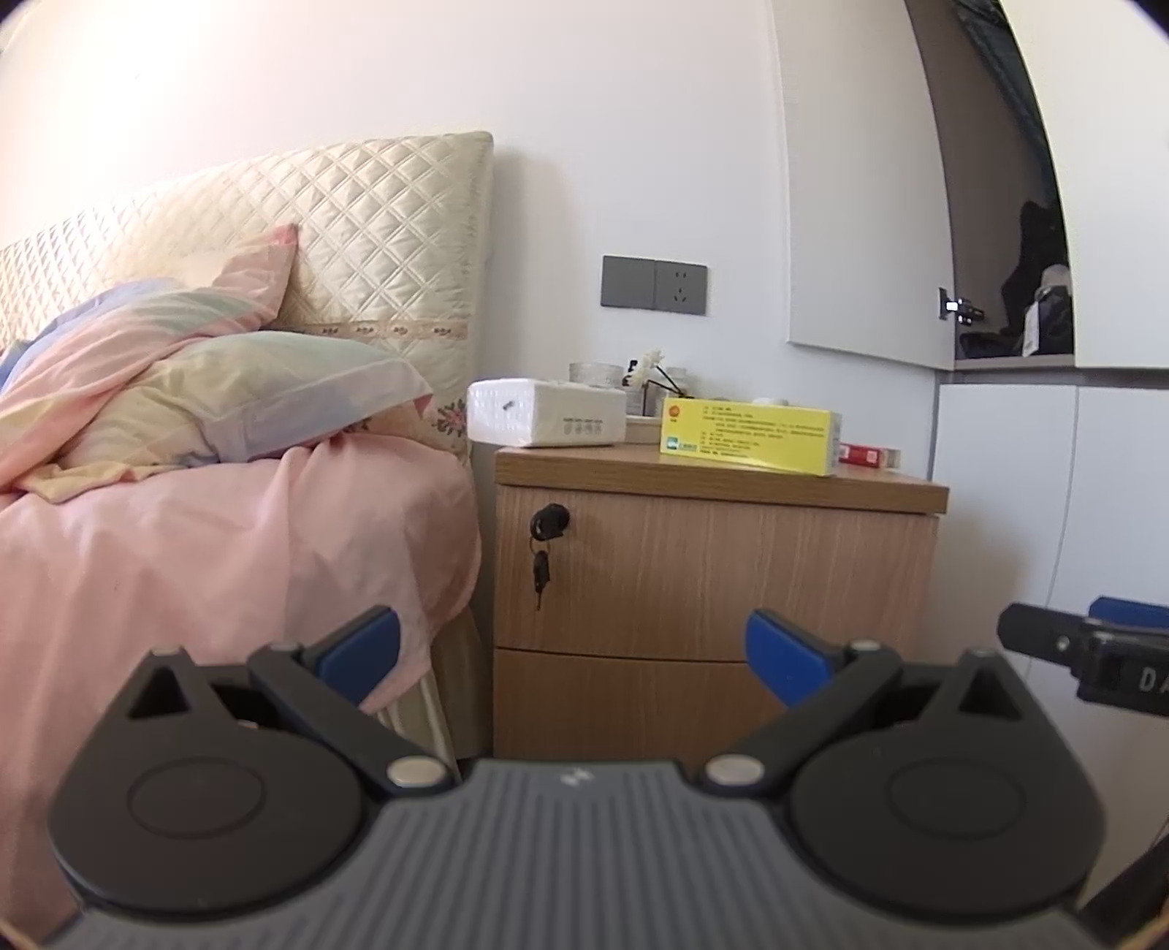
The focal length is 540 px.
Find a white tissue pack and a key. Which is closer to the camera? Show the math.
White tissue pack: pixel (521, 413), depth: about 45.2 cm
Key: pixel (541, 575), depth: about 40.2 cm
Compare the depths: 40.2 < 45.2
Closer to the camera: key
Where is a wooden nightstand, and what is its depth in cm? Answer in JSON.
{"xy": [627, 664], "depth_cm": 44.3}
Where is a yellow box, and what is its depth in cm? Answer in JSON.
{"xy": [773, 437], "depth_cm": 42.2}
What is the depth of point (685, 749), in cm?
45.5
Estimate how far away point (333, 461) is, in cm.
41.4
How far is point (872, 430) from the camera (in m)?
0.856
